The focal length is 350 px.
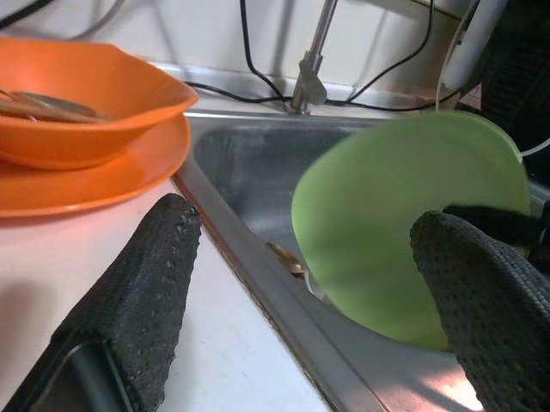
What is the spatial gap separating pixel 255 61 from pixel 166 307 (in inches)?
20.10

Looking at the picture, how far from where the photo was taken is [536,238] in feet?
0.828

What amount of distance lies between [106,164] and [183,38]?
269mm

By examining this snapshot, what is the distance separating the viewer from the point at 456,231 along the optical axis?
0.273 feet

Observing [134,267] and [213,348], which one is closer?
[134,267]

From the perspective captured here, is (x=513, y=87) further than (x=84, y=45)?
Yes

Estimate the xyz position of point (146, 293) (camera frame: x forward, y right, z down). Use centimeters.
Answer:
(6.4, -2.4, 1.6)

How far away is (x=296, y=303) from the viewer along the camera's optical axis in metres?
0.211

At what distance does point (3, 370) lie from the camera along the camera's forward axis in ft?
0.453

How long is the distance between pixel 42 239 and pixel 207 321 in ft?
0.341

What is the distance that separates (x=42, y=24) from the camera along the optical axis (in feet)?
1.161

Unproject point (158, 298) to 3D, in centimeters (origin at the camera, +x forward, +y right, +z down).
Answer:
(6.8, -2.4, 1.8)

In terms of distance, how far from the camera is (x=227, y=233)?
25.3 cm

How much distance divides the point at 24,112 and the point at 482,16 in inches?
27.06

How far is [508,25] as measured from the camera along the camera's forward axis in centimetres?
55.8

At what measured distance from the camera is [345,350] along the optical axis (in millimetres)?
190

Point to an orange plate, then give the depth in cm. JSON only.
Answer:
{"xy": [77, 184], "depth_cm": 22.7}

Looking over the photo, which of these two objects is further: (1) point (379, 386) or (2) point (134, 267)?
(1) point (379, 386)
